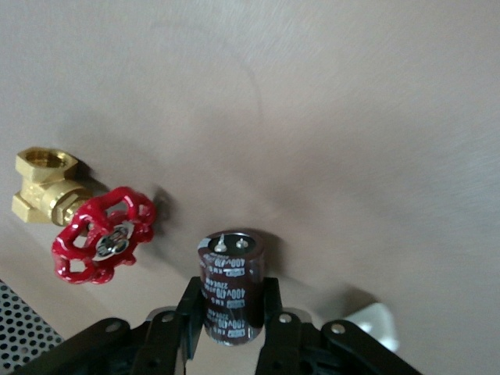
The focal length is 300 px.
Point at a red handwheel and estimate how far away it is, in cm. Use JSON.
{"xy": [115, 232], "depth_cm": 14.0}
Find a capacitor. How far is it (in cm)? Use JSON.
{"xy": [231, 255], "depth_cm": 13.2}
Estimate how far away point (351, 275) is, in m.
0.15
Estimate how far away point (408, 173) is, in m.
0.13
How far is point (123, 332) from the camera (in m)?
0.11
